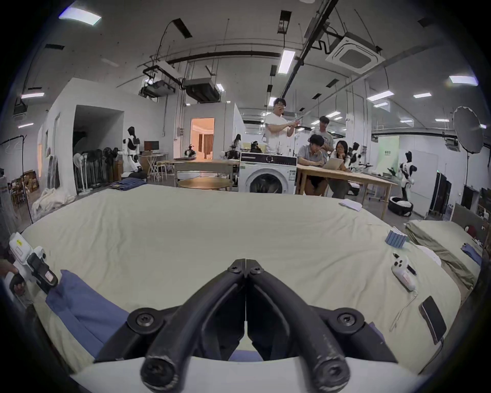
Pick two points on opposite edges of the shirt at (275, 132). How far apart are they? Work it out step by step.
Real size ~ 30.9 cm
Endpoints: (264, 132), (286, 133)
Apparent size = sqrt((286 - 264)**2 + (133 - 132)**2) = 22 px
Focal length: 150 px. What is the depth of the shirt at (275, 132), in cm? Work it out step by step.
Depth = focal length * real size / apparent size = 150 * 30.9 / 22 = 210.7 cm
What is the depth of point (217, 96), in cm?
513.2
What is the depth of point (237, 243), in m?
0.43
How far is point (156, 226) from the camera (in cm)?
46.1
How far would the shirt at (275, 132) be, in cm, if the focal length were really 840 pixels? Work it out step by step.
Depth = focal length * real size / apparent size = 840 * 30.9 / 22 = 1179.8 cm
